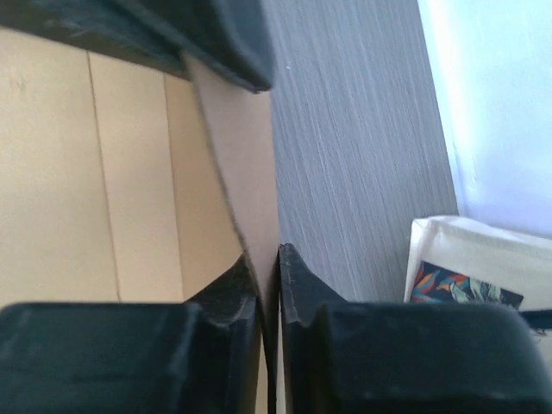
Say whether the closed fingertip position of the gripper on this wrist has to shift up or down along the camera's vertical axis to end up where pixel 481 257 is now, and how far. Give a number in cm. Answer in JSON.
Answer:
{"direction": "down", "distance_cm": 3.9}

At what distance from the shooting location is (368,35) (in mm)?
430

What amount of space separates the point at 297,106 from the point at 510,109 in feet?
0.93

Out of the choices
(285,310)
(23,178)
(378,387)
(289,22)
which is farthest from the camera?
(289,22)

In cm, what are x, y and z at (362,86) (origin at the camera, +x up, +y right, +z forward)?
(15.2, 10.8, 42.7)

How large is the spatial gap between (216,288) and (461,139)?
51.6 centimetres

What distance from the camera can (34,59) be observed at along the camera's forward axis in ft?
0.89

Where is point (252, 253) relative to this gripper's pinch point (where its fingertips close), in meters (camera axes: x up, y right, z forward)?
(0.005, -0.004, -0.056)

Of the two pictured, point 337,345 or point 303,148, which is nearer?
point 337,345

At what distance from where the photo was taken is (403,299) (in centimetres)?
45.8

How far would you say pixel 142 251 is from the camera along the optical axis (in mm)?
310

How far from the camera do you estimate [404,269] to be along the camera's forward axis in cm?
45.9

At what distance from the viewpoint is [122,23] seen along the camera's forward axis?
0.179 ft

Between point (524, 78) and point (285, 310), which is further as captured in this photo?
point (524, 78)

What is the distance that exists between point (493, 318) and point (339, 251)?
15.28 inches

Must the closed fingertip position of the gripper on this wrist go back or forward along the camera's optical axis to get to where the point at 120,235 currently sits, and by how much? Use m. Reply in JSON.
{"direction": "forward", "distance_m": 0.154}

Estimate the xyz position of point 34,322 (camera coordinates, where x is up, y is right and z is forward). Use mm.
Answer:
(-12, -24, 33)

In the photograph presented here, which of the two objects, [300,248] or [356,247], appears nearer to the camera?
[300,248]

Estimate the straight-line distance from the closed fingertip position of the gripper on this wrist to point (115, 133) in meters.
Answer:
0.22

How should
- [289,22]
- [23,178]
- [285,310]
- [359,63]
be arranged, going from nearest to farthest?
[285,310]
[23,178]
[289,22]
[359,63]

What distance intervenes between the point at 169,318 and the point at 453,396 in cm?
2.7

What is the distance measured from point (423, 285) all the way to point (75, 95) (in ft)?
1.41

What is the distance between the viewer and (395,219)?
451mm

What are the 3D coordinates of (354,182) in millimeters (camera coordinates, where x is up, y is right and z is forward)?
(30, 97, 424)

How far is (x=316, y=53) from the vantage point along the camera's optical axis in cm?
39.9

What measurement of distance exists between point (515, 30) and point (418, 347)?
51.9 cm

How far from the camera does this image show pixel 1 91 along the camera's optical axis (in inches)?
10.59
